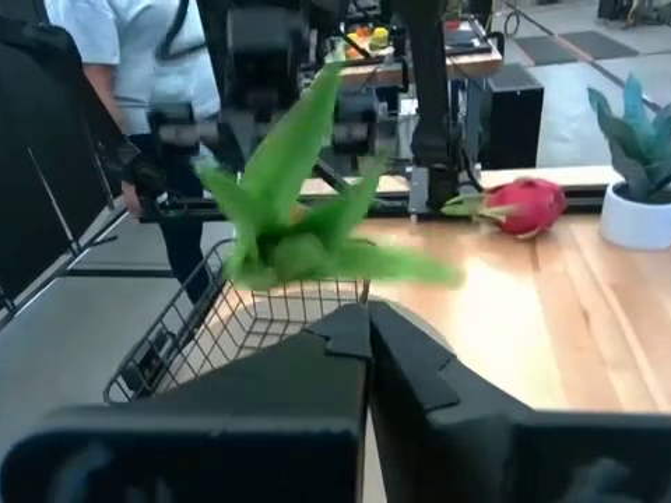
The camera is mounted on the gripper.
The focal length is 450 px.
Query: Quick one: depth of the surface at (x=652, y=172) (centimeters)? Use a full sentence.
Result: Measured from the camera, the surface at (x=652, y=172) is 63.9cm away.
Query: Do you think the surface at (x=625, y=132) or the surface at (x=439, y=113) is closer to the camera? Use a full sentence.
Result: Measured from the camera, the closer of the surface at (x=625, y=132) and the surface at (x=439, y=113) is the surface at (x=625, y=132).
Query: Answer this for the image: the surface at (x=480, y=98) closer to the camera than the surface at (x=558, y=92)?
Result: Yes.
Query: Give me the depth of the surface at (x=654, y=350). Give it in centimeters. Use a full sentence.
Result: From the viewpoint of this photo, the surface at (x=654, y=350) is 53.4cm away.
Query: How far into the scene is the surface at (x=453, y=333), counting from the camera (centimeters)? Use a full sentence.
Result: The surface at (x=453, y=333) lies at roughly 59.2cm from the camera.
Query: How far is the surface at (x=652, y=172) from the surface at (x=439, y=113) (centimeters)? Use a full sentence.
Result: The vector from the surface at (x=652, y=172) to the surface at (x=439, y=113) has a length of 30.5cm.
